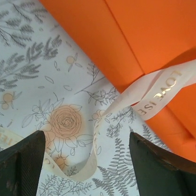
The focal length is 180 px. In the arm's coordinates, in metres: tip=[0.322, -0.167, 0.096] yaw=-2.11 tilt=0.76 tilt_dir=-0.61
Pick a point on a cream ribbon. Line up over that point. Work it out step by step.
Cream ribbon: at (157, 89)
Where the gripper would land: (82, 119)
Error right in the image ≈ 0.074 m
Error up in the image ≈ 0.038 m
Image right, in the arm's axes = (cos(yaw), sin(yaw)) = (cos(-2.11), sin(-2.11)) = (-0.513, -0.858)
Image up, in the arm's axes = (-sin(yaw), cos(yaw)) = (0.858, -0.513)
Move = error right × image right + error up × image up = 0.074 × (-0.513, -0.858) + 0.038 × (0.858, -0.513) = (-0.005, -0.083) m
Goal = tip + move = (0.322, -0.167) + (-0.005, -0.083) = (0.317, -0.250) m
Length of the move = √((-0.005)² + (-0.083)²) = 0.083 m
Already lined up (within 0.02 m)? 0.083 ≥ 0.02, so no
